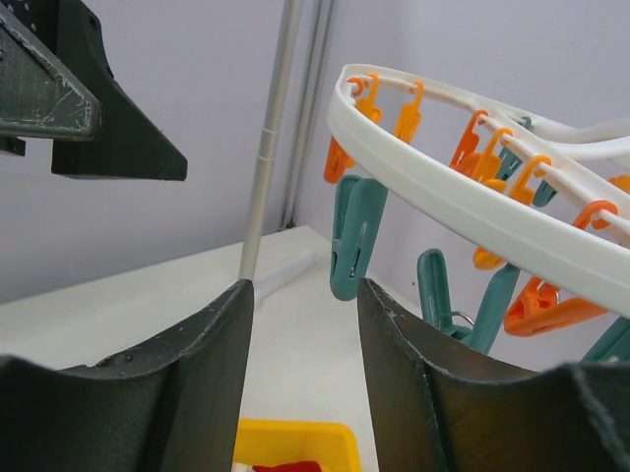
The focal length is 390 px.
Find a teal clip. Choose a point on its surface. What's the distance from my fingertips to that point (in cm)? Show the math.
Where the fingertips would meet: pixel (305, 291), depth ~ 14.9 cm
Teal clip: pixel (350, 239), depth ~ 16.8 cm
Ahead = object depth - fingertip depth = 16.8 - 14.9 = 1.9 cm
Right of the fingertips ~ 1.9 cm
Down from the fingertips ~ -2.0 cm
Straight-line distance = sqrt(ahead**2 + right**2 + down**2) = sqrt(1.9**2 + 1.9**2 + (-2.0)**2) = 3.3 cm
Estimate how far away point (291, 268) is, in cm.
69.8
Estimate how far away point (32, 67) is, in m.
0.120
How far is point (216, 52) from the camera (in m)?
0.613
